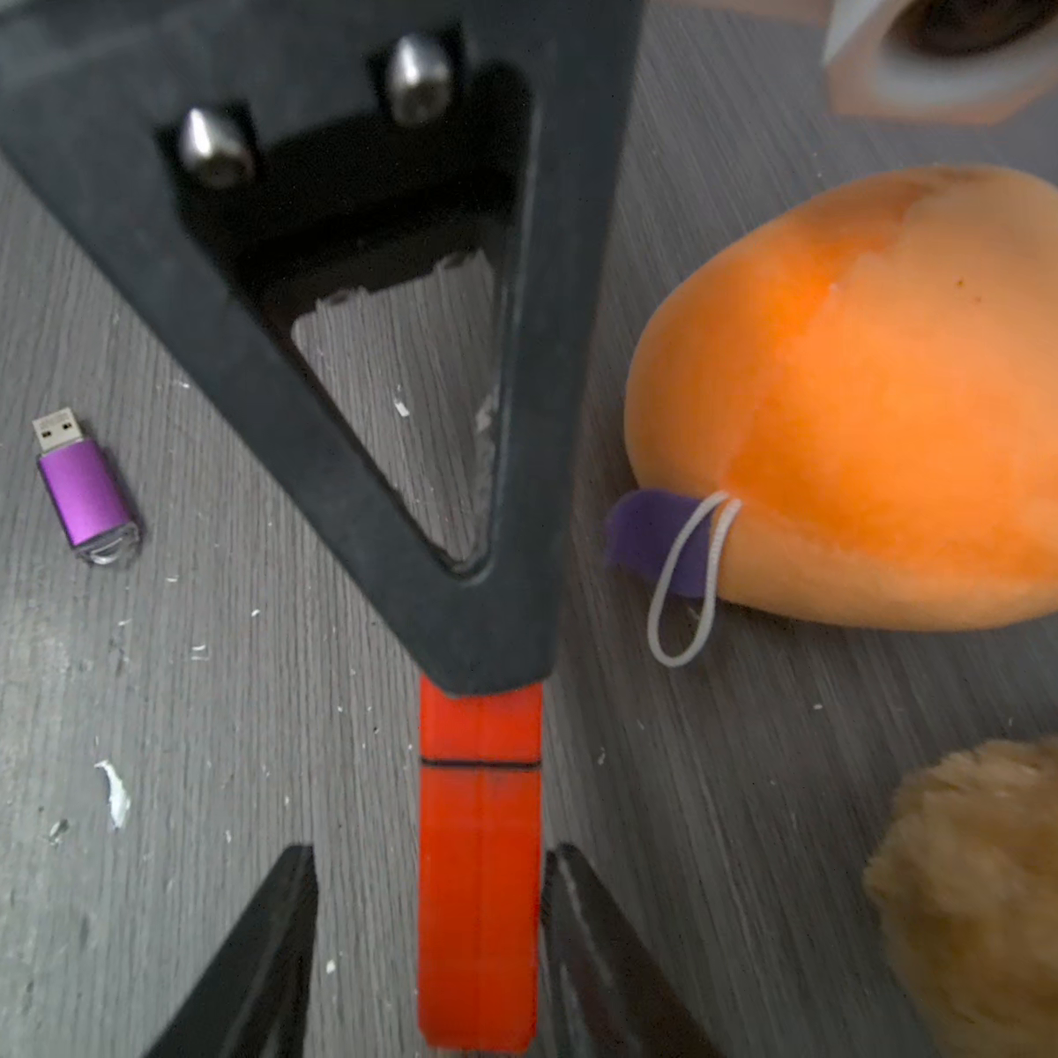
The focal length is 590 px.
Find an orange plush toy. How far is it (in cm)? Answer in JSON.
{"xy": [905, 383], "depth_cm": 11.4}
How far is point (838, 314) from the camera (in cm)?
12.3
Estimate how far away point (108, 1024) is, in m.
0.128
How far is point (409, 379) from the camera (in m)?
0.211
